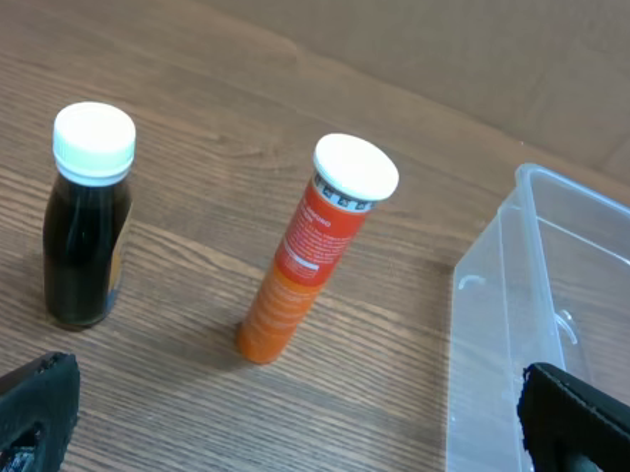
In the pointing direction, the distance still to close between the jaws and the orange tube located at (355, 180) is 8.2 cm.
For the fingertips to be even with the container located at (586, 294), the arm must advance 23.4 cm.
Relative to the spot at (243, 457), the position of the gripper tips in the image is higher.
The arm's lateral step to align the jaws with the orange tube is 2.1 cm to the right.
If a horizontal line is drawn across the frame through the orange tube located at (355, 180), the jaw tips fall below it.
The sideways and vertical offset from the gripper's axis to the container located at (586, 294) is 23.1 cm to the right and 14.6 cm down.
